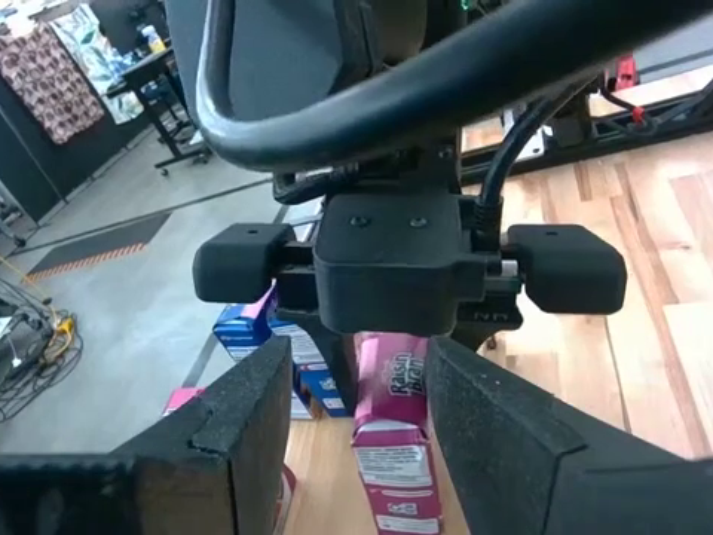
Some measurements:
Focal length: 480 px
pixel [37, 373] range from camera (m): 2.59
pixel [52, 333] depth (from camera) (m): 2.83
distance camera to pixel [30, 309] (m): 3.15
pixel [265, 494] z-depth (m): 0.08
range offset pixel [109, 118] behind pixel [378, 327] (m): 5.57
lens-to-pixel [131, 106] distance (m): 5.85
